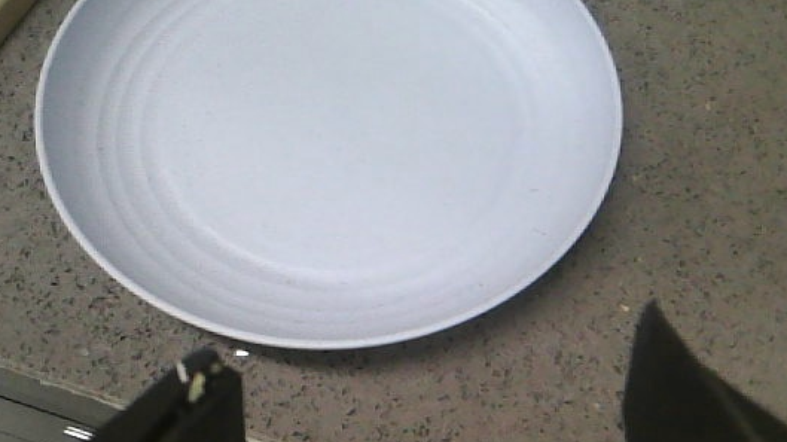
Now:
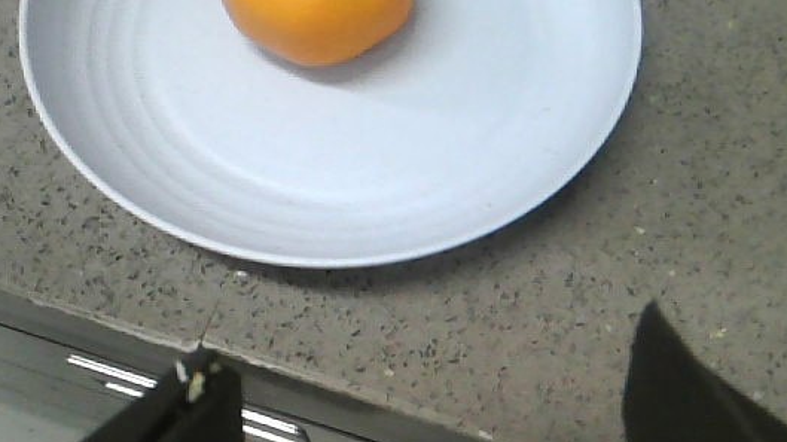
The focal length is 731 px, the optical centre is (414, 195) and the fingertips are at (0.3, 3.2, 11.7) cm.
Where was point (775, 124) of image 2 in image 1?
[753, 203]
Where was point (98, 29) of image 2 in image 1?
[109, 113]
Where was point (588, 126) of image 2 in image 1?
[575, 206]
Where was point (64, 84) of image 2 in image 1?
[75, 166]
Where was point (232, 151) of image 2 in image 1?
[233, 231]
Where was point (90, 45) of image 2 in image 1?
[100, 129]
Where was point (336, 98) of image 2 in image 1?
[333, 179]
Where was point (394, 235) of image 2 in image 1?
[390, 315]
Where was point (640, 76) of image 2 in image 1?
[623, 157]
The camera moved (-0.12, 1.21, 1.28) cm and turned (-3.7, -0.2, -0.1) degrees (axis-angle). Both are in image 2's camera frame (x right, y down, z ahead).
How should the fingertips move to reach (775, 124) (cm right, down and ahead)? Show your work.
Same point in image 1: (753, 203)
Lens distortion: small
Without the rotation = (753, 203) rotated by (3.7, 0.2, 0.1) degrees = (757, 156)
Shift in y = 156 - 124 = 32 px
Pixels from centre = 156 - 195 = -39 px
Depth = (focal length * move down - pixels from centre * move ahead) / shift = (731 * 1.21 - (-39) * 1.28) / 32 = (884.51 - (-49.92)) / 32 = 934.43 / 32 = 29.2 cm
Right of the camera = (x - centre x) * depth / focal length = (775 - 414) * 29.2 / 731 = 14.4 cm
Down from the camera = (y - centre y) * depth / focal length = (124 - 195) * 29.2 / 731 = -2.8 cm
From the fingertips = (right, down, depth) - fingertips = (14.4, -2.8, 29.2) - (0.3, 3.2, 11.7) = (14.1, -6.0, 17.5) cm
Would closing now pinch that exact spot? no
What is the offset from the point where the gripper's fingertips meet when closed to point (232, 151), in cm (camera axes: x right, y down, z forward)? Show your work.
Same point in image 1: (233, 231)
Lens distortion: small
Without the rotation = (233, 231) rotated by (3.7, 0.2, 0.1) degrees = (236, 183)
Shift in y = 183 - 151 = 32 px
Pixels from centre = 183 - 195 = -12 px
Depth = (focal length * move down - pixels from centre * move ahead) / shift = (731 * 1.21 - (-12) * 1.28) / 32 = (884.51 - (-15.36)) / 32 = 899.87 / 32 = 28.1 cm
Right of the camera = (x - centre x) * depth / focal length = (232 - 414) * 28.1 / 731 = -7.0 cm
Down from the camera = (y - centre y) * depth / focal length = (151 - 195) * 28.1 / 731 = -1.7 cm
From the fingertips = (right, down, depth) - fingertips = (-7.0, -1.7, 28.1) - (0.3, 3.2, 11.7) = (-7.3, -4.9, 16.4) cm
Would closing now pinch that exact spot? no
